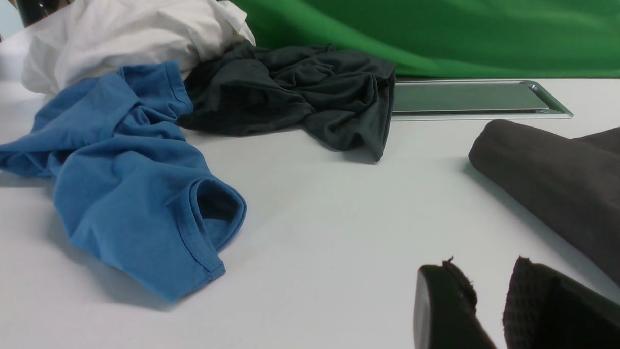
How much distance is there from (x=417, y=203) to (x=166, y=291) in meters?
0.222

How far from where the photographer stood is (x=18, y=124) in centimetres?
56.2

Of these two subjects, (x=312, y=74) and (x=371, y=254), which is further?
(x=312, y=74)

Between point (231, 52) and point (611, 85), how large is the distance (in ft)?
1.686

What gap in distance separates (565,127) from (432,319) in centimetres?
51.7

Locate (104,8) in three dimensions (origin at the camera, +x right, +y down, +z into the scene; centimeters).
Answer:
(-22.4, -18.0, 50.6)

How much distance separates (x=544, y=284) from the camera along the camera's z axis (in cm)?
10.3

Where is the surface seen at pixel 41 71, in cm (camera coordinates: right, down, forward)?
(-30.9, -11.8, 53.4)

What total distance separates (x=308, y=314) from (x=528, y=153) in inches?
9.33

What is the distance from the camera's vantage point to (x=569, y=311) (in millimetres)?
94

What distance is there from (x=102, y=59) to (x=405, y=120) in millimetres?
344

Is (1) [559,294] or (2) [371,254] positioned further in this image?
(2) [371,254]

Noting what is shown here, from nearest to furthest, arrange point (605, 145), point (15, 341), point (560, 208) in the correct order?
point (15, 341)
point (560, 208)
point (605, 145)

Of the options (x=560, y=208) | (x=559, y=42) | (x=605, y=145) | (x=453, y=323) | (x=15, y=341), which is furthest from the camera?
(x=559, y=42)

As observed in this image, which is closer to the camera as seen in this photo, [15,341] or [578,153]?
[15,341]

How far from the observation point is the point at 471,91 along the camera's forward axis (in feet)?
2.018

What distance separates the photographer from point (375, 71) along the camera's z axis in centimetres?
56.3

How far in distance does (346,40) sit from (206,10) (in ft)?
0.620

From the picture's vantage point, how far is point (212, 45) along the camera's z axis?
0.543 m

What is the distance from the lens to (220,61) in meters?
0.545

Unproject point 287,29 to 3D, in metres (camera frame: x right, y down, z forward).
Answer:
(-0.030, -0.193, 0.614)

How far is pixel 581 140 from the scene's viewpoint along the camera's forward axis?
0.495 meters

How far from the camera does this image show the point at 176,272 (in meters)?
0.319
